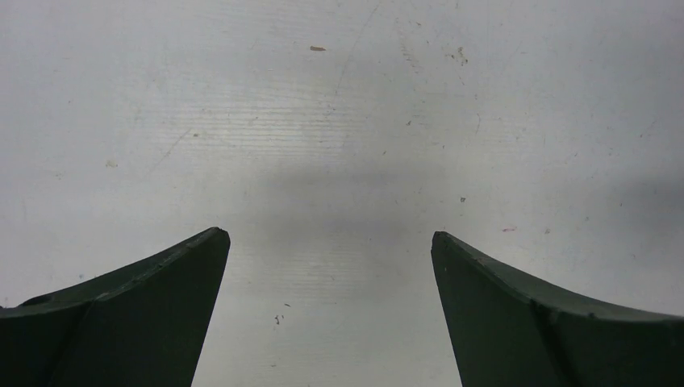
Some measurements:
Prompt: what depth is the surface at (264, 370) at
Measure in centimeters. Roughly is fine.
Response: Close to 32 cm.

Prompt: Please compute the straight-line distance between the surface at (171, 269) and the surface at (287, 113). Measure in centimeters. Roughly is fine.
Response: It's about 21 cm.

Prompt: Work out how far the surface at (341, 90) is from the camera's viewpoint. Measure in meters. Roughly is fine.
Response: Its depth is about 0.30 m.

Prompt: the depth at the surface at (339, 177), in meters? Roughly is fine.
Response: I'd say 0.31 m.

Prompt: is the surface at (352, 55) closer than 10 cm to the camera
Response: No

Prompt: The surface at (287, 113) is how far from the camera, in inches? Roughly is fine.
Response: 12 in.

